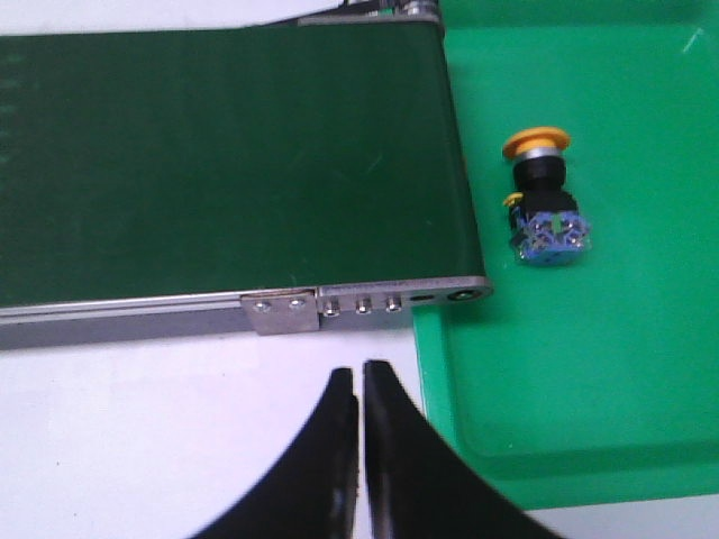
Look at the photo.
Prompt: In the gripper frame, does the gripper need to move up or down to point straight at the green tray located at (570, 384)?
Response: Down

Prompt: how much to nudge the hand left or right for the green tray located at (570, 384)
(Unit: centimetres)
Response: Right by 11.1 cm

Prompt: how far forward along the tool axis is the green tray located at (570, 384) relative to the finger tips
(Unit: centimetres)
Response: 15.9 cm

